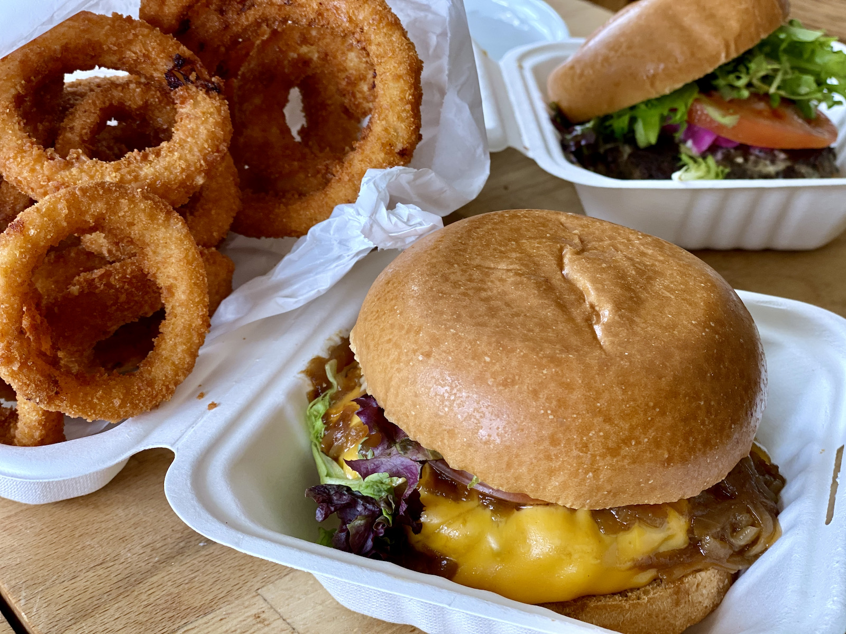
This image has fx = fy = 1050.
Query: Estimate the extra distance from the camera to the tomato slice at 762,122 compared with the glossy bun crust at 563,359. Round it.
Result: 7 in.
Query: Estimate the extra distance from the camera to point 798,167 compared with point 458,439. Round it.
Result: 7 in.
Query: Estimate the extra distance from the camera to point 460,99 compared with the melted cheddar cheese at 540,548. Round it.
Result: 5 in.
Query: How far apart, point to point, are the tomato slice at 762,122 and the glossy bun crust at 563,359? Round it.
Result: 9 in.
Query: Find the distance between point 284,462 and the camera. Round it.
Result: 12 in.
